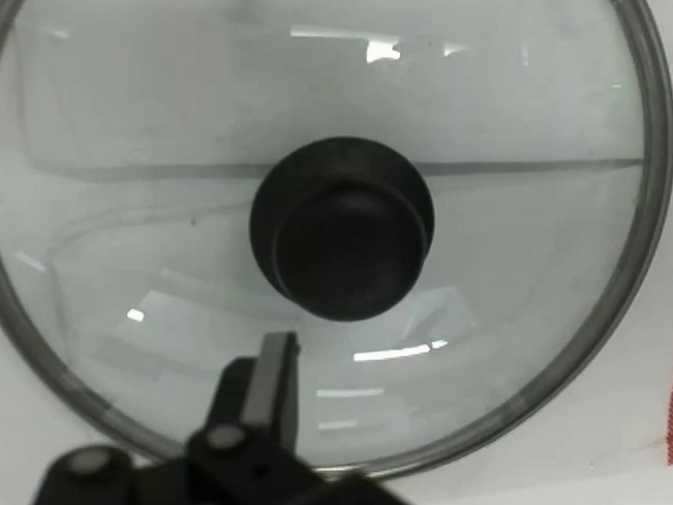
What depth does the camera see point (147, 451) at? The distance from the camera to point (147, 451) is 292 mm.
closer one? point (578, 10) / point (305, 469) Looking at point (578, 10) and point (305, 469), the camera sits closer to point (305, 469).
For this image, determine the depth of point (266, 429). Point (266, 429) sits 121 mm from the camera.
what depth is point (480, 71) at From the viewpoint of this photo, point (480, 71) is 266 mm away.
